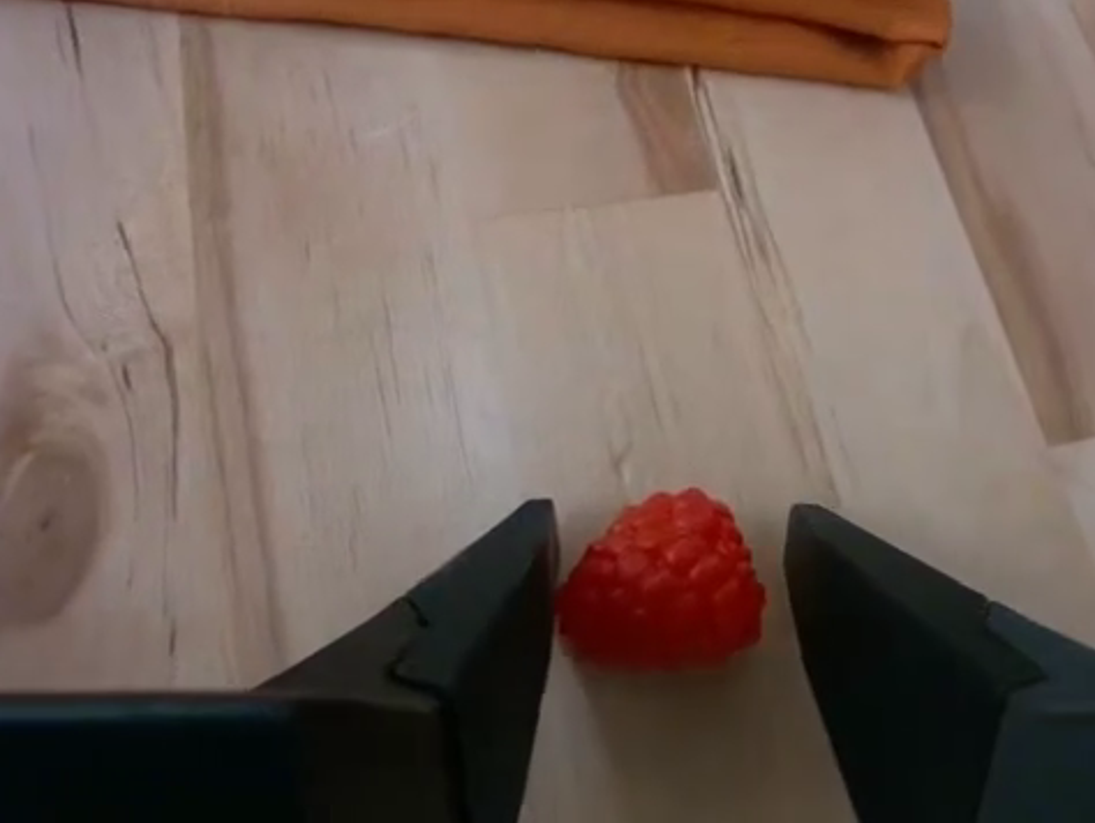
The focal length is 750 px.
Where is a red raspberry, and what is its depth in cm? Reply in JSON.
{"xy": [661, 583], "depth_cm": 9.9}
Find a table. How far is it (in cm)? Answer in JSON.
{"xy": [336, 338], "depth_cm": 11.6}
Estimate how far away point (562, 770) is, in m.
0.102
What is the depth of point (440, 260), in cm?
12.1
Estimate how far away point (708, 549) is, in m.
0.101
